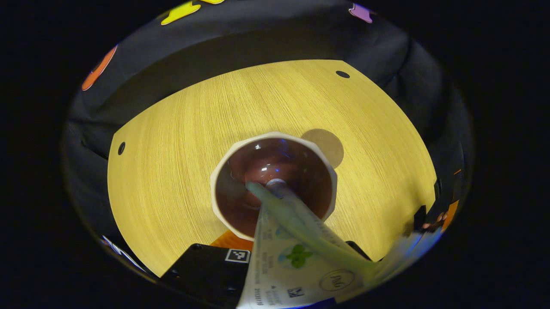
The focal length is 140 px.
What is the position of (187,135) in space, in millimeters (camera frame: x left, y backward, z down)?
(235, -316, -69)

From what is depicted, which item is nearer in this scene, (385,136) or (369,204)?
(369,204)

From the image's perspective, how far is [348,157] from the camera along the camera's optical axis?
26.8cm

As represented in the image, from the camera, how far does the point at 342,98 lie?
355 mm

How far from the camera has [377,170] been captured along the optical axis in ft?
0.826

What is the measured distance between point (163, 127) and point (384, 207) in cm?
65.2

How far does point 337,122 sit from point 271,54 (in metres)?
0.348

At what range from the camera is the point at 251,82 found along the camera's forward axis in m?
0.374

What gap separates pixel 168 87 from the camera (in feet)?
0.953

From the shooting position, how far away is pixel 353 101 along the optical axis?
0.353m

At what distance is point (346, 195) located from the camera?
0.761ft

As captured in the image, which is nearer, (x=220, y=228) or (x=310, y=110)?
(x=220, y=228)

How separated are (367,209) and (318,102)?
12.97 inches

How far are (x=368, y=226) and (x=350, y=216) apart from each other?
0.058 metres

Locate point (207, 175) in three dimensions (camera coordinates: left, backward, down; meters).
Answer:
(0.142, -0.267, 0.043)

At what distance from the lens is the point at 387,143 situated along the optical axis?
0.954 feet

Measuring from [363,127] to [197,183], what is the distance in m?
0.442

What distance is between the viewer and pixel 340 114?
0.325m

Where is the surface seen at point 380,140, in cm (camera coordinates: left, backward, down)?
(-29.8, -29.5, -5.5)

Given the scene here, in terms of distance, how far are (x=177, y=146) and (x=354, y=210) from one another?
1.482ft

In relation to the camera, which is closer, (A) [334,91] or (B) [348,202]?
(B) [348,202]
